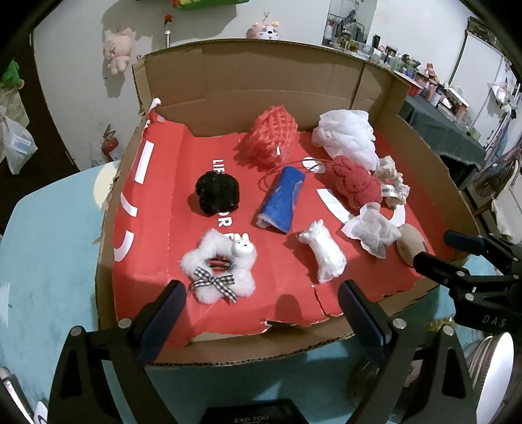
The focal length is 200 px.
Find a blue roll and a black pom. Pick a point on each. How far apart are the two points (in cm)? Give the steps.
Blue roll: at (282, 198), depth ≈ 17.9 cm
Black pom: at (216, 192), depth ≈ 16.4 cm
Gap across the image ≈ 5.6 cm
Depth gap = 17.9 - 16.4 = 1.5 cm
Straight-line distance = √(gap across the image² + depth gap²) = √(5.6² + 1.5²) = 5.8 cm
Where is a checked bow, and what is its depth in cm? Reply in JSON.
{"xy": [214, 281], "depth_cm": 13.8}
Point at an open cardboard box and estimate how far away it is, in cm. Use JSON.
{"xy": [248, 78], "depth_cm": 19.0}
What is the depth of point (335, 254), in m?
0.150
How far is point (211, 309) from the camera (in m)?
0.139
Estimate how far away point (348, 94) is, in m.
0.222
